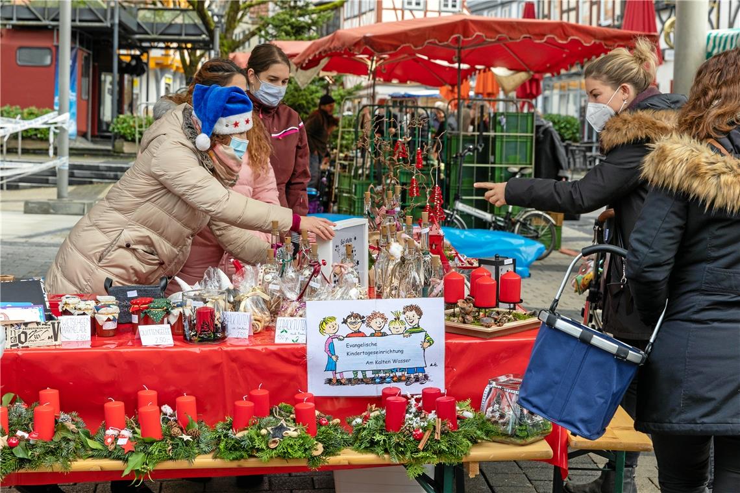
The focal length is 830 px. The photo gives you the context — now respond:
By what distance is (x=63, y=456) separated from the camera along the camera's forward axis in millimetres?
2729

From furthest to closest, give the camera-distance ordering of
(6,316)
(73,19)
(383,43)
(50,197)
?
1. (73,19)
2. (50,197)
3. (383,43)
4. (6,316)

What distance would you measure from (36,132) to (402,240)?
19196 millimetres

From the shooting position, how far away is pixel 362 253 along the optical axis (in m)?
3.68

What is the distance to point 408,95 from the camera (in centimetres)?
2136

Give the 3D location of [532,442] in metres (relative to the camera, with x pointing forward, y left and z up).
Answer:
(2.95, -0.58, -0.70)

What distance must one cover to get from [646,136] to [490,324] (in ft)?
2.97

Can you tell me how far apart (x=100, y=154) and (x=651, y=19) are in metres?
16.1

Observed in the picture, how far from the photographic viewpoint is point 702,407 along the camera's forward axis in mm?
2400

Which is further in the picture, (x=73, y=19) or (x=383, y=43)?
(x=73, y=19)

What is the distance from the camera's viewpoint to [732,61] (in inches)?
96.2

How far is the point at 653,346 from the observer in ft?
8.31

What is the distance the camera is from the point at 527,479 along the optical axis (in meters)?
4.01

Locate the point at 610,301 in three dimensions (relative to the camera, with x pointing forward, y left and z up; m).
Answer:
(3.23, -0.94, -0.21)

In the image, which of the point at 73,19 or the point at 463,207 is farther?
the point at 73,19

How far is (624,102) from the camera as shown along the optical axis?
332 cm

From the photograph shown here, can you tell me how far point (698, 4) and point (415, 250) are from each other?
541 cm

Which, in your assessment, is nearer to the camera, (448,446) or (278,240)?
(448,446)

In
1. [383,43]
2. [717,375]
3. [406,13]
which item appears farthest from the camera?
[406,13]

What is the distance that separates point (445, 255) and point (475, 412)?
969 millimetres

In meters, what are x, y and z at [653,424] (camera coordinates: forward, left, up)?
(2.50, -0.86, -0.54)

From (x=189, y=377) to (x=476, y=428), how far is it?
1.03 m

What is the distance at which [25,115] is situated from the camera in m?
20.7
